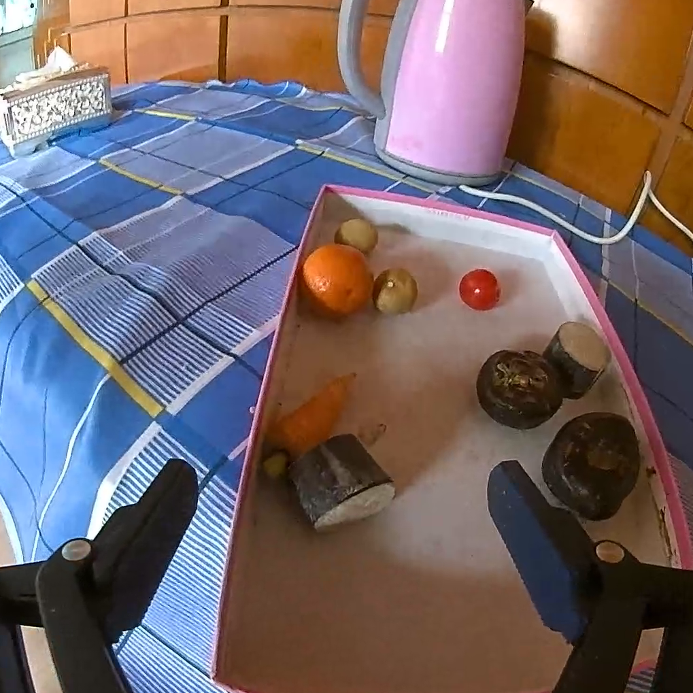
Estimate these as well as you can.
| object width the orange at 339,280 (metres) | 0.033 |
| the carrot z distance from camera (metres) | 0.154 |
